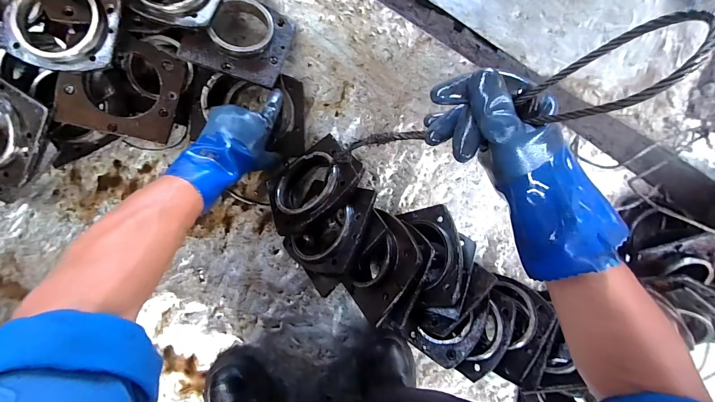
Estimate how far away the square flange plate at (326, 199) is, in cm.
52.9
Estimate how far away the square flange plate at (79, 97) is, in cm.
49.8
